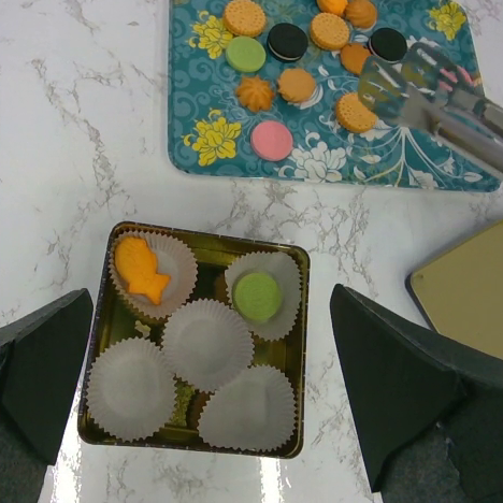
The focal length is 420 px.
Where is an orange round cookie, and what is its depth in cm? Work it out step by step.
Position in the image: (244, 16)
Edges: (223, 14), (266, 20)
Size in pixels = √((266 − 223)² + (20 − 14)²) = 43 px
Real size ≈ 4.8 cm
Distance from the camera = focal length × real size / size in pixels = 420 × 4.8 / 43 = 46.9 cm
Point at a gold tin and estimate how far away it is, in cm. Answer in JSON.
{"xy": [215, 250], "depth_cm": 37.6}
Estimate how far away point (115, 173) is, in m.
0.41
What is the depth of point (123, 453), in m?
0.34
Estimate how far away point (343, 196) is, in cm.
44.5
